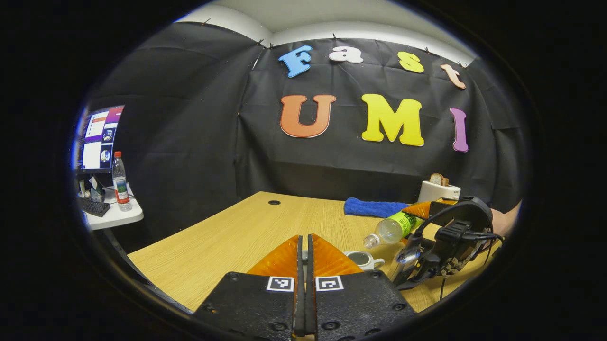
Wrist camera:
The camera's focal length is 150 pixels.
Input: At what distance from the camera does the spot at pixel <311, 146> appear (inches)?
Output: The depth is 30.0 in.
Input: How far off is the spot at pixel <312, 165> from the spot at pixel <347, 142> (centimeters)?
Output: Close to 21.9 cm.
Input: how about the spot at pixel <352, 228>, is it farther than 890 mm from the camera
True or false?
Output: False.
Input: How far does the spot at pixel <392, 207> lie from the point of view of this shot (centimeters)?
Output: Estimated at 55.0 cm.
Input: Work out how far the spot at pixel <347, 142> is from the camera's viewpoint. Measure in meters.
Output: 0.711 m or so.
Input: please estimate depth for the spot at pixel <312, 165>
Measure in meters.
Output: It's about 0.753 m away.
